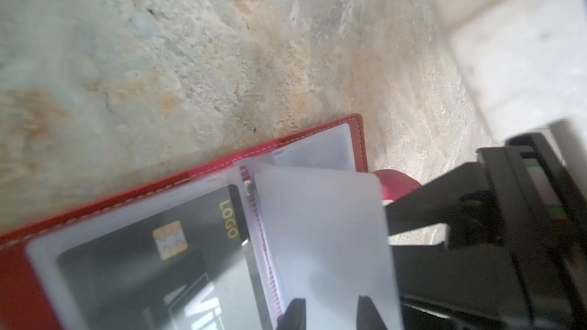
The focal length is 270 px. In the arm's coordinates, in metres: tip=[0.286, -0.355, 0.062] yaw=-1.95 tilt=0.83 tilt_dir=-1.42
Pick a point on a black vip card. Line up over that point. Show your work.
Black vip card: at (158, 267)
Going straight down, the gripper lands at: (261, 263)
Gap right in the picture ~ -0.042 m
Gap up in the picture ~ 0.012 m
Picture right, in the arm's axes = (cos(yaw), sin(yaw)) = (cos(-1.95), sin(-1.95)) = (-0.370, -0.929)
Picture up, in the arm's axes = (-sin(yaw), cos(yaw)) = (0.929, -0.370)
Move = gap right * picture right + gap up * picture up = -0.042 * (-0.370, -0.929) + 0.012 * (0.929, -0.370) = (0.027, 0.035) m
Target = tip + move = (0.286, -0.355) + (0.027, 0.035) = (0.313, -0.320) m
Distance to move = sqrt(0.027**2 + 0.035**2) = 0.044 m
Already lined up (within 0.02 m)? 0.044 >= 0.02, so no
